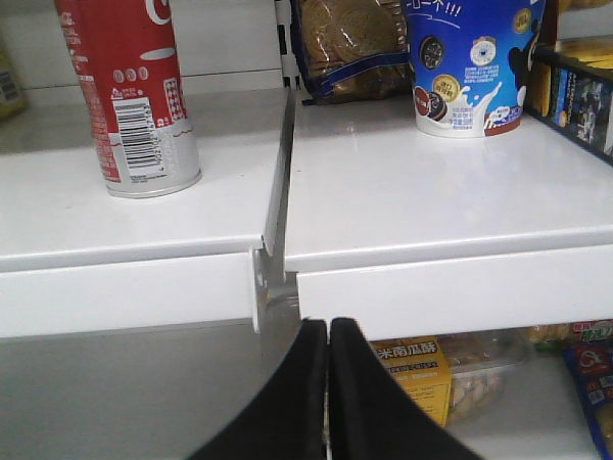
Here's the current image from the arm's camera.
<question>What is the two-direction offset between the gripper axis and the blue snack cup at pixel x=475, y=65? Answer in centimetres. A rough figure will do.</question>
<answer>9 centimetres right and 5 centimetres up.</answer>
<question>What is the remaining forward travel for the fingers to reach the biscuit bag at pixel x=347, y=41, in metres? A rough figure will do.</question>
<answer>0.34 metres.</answer>
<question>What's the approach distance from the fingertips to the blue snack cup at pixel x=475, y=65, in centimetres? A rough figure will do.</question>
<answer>20 centimetres.</answer>
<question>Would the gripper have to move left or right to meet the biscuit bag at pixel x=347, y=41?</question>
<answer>Right.</answer>
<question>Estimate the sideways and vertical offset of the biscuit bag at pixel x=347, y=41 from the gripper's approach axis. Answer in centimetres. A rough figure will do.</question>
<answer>2 centimetres right and 6 centimetres up.</answer>
